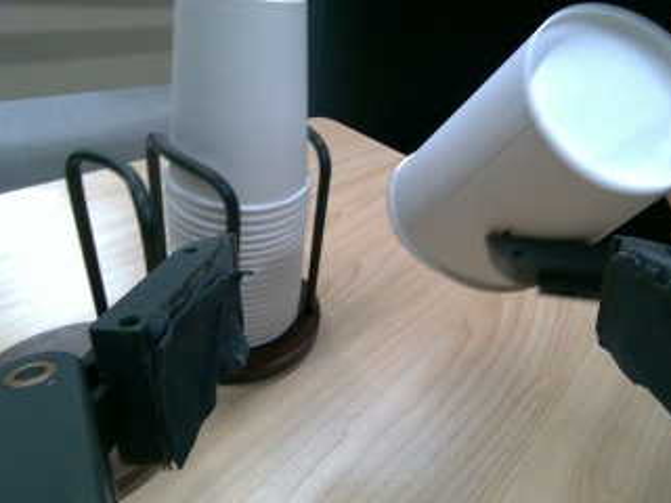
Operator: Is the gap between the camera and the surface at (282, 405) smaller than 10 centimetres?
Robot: No.
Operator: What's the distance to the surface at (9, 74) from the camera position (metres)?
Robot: About 1.253 metres.
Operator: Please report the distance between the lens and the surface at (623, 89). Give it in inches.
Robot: About 4.8 inches from the camera.
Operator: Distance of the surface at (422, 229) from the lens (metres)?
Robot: 0.167 metres, roughly.
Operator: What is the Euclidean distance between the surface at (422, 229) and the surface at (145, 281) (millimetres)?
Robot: Around 108 millimetres, point to point.
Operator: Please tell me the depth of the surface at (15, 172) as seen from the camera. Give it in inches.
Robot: Its depth is about 63.1 inches.
